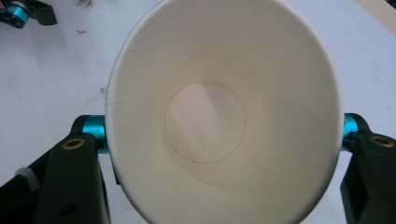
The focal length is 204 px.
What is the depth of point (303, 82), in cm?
8.5
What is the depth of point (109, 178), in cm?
19.2
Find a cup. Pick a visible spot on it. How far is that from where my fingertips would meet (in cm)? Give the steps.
Where the fingertips would meet: pixel (213, 123), depth ~ 11.2 cm
Cup: pixel (224, 115), depth ~ 11.4 cm
Ahead = object depth - fingertip depth = 11.4 - 11.2 = 0.2 cm
Right of the fingertips ~ 0.6 cm
Down from the fingertips ~ -0.4 cm
Distance = sqrt(ahead**2 + right**2 + down**2) = sqrt(0.2**2 + 0.6**2 + (-0.4)**2) = 0.7 cm
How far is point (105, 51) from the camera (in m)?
0.244
